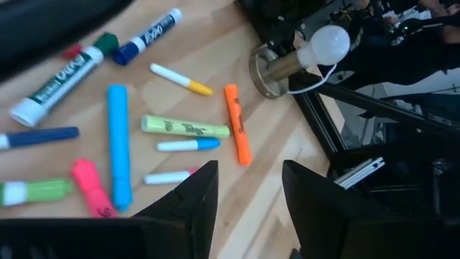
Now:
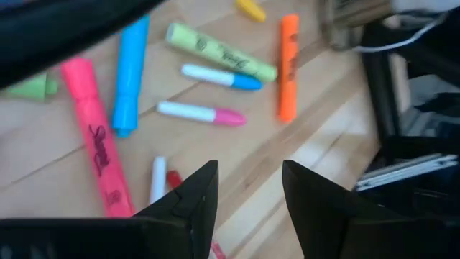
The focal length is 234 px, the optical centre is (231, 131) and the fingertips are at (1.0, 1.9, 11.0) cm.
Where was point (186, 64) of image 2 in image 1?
[159, 142]
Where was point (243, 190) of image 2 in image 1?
[224, 227]
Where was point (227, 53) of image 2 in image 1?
[188, 127]
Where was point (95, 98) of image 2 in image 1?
[98, 188]
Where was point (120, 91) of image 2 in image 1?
[116, 177]
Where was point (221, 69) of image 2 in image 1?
[186, 139]
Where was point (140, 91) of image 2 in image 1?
[130, 173]
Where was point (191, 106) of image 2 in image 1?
[169, 173]
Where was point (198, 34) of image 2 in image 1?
[165, 120]
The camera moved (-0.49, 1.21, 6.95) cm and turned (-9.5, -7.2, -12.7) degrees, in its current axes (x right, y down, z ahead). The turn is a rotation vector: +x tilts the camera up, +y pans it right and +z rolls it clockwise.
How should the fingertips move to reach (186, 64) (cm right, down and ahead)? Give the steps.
Same point in image 1: (159, 142)
Lens distortion: small
Without the rotation = (159, 142) rotated by (9.5, 7.2, 12.7) degrees = (193, 91)
Disparity in y = 91 - 64 = 27 px
Pixels from centre = 91 - 131 = -40 px
Depth = (focal length · move down - pixels from centre · move ahead) / disparity = (234 · 1.21 - (-40) · 6.95) / 27 = (283.14 - (-278)) / 27 = 561.14 / 27 = 20.8 cm
Right of the camera = (x - centre x) · depth / focal length = (186 - 231) · 20.8 / 234 = -4.0 cm
Down from the camera = (y - centre y) · depth / focal length = (64 - 131) · 20.8 / 234 = -6.0 cm
Offset = (right, down, depth) - fingertips = (-4.0, -6.0, 20.8) - (1.0, 1.9, 11.0) = (-5.0, -7.9, 9.8) cm
Would the fingertips close on that exact spot? no
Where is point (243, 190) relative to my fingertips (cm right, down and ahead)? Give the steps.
Same point in image 1: (224, 227)
Lens distortion: small
Without the rotation = (224, 227) rotated by (9.5, 7.2, 12.7) degrees = (237, 184)
Disparity in x = 237 - 243 = -6 px, too small to triangulate
Estimated depth ≈ 25.0 cm
Right of the camera = (x - centre x) · depth / focal length = (243 - 231) · 25.0 / 234 = 1.3 cm
Down from the camera = (y - centre y) · depth / focal length = (190 - 131) · 25.0 / 234 = 6.3 cm
Offset = (right, down, depth) - fingertips = (1.3, 6.3, 25.0) - (1.0, 1.9, 11.0) = (0.3, 4.4, 14.0) cm
Would the fingertips close on that exact spot? no
